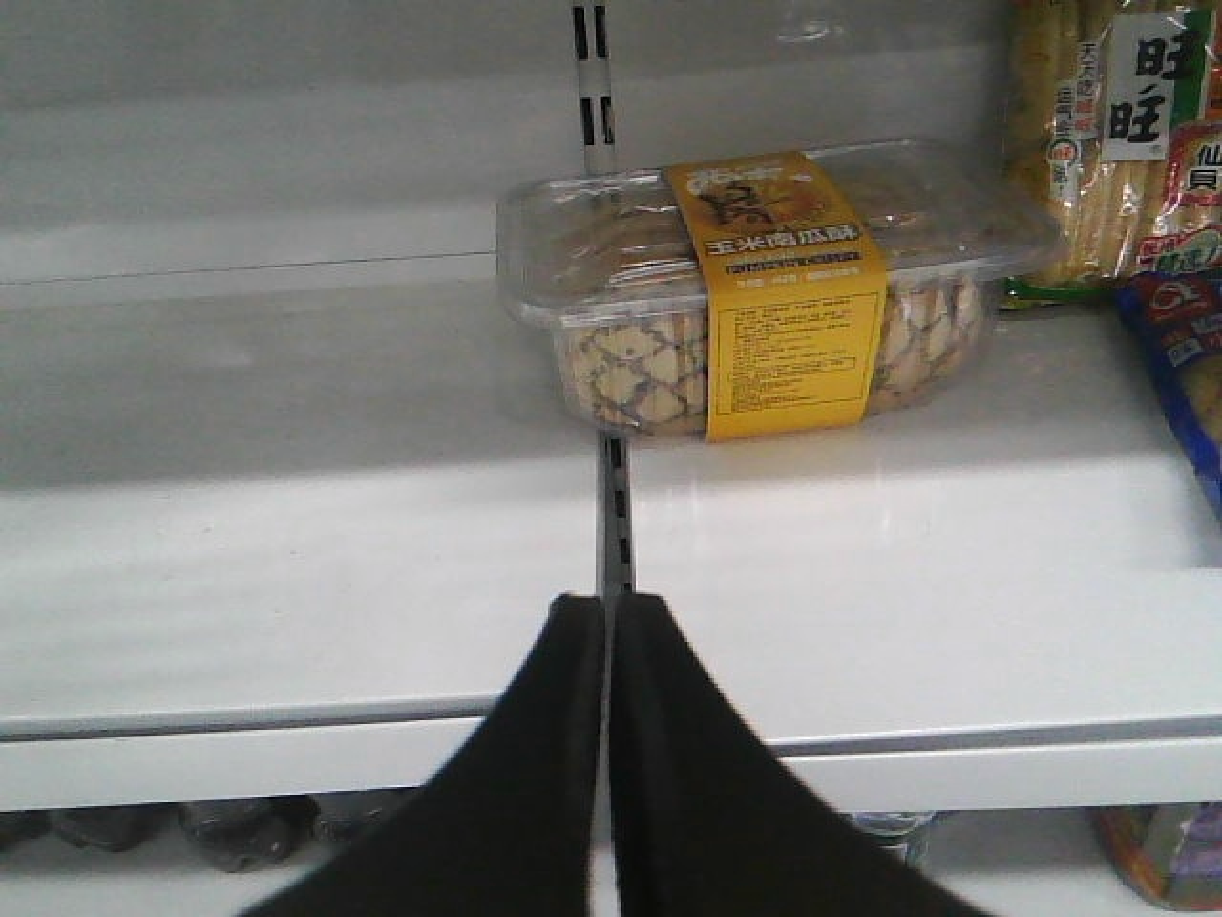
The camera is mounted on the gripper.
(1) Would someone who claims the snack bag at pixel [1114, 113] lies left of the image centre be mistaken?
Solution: Yes
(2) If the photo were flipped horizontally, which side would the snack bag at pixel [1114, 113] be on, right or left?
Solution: Left
